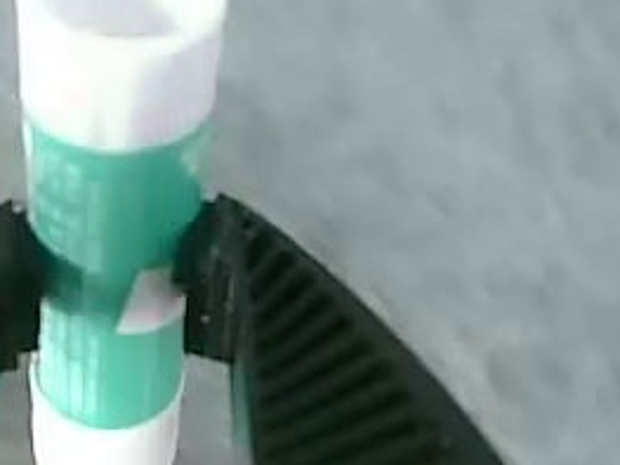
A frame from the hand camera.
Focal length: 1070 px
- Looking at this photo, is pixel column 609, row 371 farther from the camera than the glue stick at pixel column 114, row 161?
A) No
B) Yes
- B
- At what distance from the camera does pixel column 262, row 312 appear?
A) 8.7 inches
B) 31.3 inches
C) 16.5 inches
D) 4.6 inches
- D
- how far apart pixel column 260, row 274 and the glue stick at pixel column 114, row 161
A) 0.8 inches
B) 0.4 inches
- A
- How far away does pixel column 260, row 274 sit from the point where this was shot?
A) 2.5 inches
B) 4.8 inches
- B
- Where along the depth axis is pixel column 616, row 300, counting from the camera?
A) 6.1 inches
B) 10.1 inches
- B
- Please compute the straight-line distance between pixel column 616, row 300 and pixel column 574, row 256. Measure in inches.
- 0.5 inches
